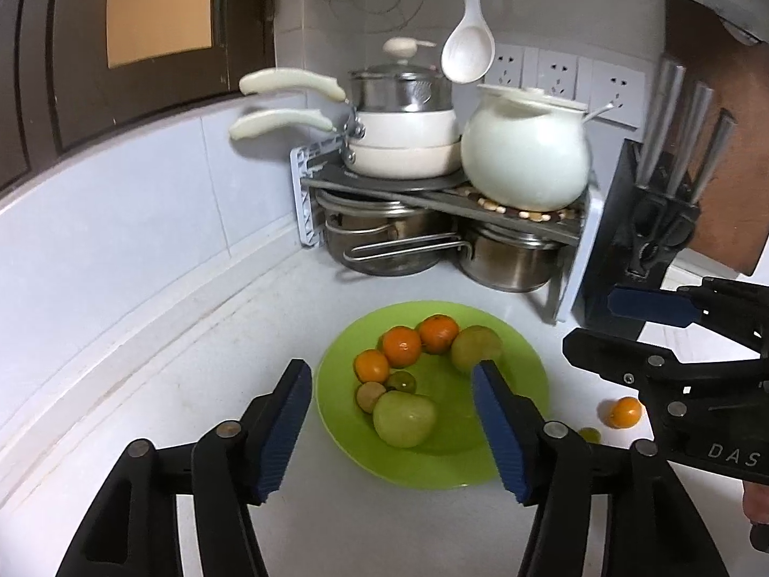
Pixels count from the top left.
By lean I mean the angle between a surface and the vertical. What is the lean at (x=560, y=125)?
Around 14 degrees.
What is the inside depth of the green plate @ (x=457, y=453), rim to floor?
Around 16 mm.
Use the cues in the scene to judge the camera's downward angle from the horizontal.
Around 37 degrees.
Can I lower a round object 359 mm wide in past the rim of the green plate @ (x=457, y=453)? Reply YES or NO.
NO.
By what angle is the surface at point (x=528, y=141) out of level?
Around 80 degrees.
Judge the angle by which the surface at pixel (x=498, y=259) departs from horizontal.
Around 87 degrees.
